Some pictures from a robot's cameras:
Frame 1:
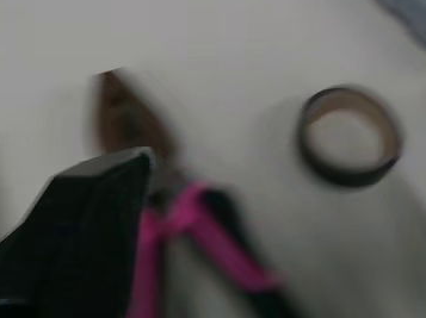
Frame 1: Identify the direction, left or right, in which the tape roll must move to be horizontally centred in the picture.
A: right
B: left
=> B
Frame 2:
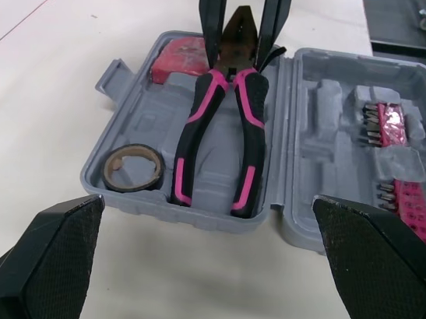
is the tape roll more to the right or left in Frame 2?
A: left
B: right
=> A
